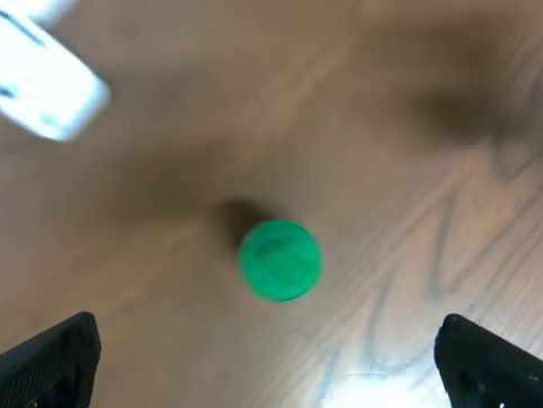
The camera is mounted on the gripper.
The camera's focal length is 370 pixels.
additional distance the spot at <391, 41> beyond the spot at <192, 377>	2.6 inches
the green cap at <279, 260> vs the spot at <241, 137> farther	the spot at <241, 137>
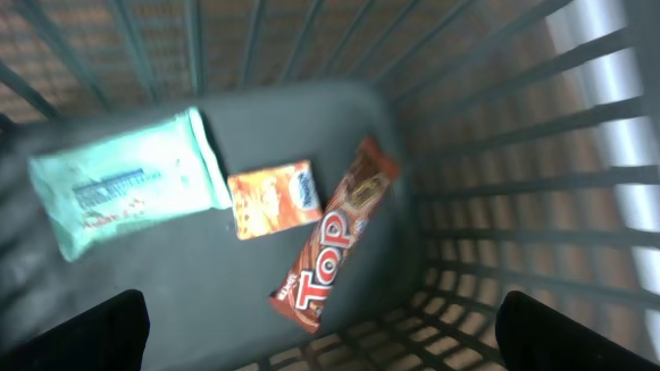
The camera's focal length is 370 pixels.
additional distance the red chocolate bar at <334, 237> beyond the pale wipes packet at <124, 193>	2.4 inches
